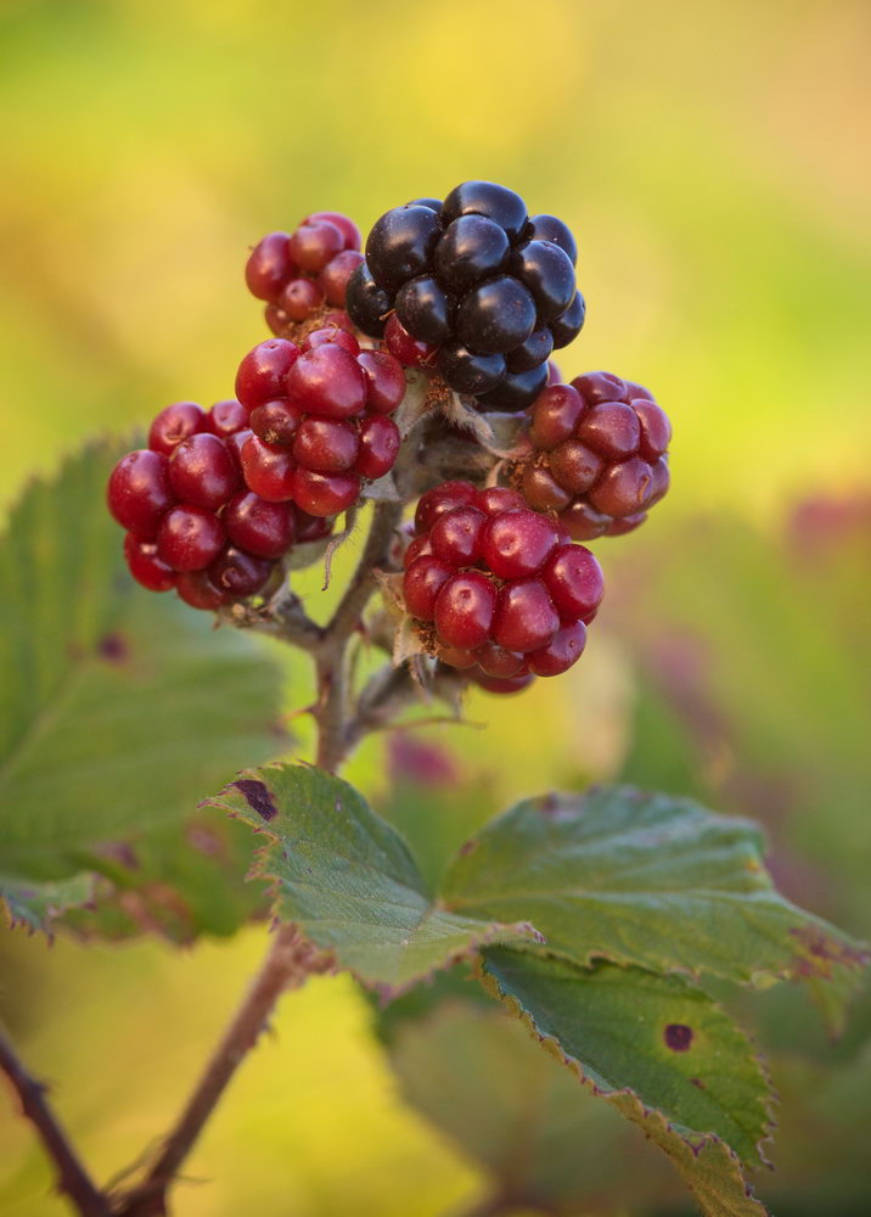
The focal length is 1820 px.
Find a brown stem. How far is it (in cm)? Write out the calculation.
Position in the image: (340, 637)
Edge pixels: (318, 766), (381, 503)
Apparent size = √((381 − 318)² + (766 − 503)²) = 270 px
Real size ≈ 2.2 cm
Depth = focal length × real size / apparent size = 1820 × 2.2 / 270 = 14.8 cm
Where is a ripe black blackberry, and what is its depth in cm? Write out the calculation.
Position in the image: (472, 291)
Edge pixels: (367, 242), (572, 340)
Apparent size = √((572 − 367)² + (340 − 242)²) = 227 px
Real size ≈ 1.6 cm
Depth = focal length × real size / apparent size = 1820 × 1.6 / 227 = 12.8 cm
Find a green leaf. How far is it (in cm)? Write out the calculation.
Position in the image: (350, 879)
Edge pixels: (239, 779), (448, 964)
Apparent size = √((448 − 239)² + (964 − 779)²) = 279 px
Real size ≈ 2.0 cm
Depth = focal length × real size / apparent size = 1820 × 2.0 / 279 = 13.0 cm
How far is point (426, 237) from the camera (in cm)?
13.3
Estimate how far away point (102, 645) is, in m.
0.185
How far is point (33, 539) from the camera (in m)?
0.181
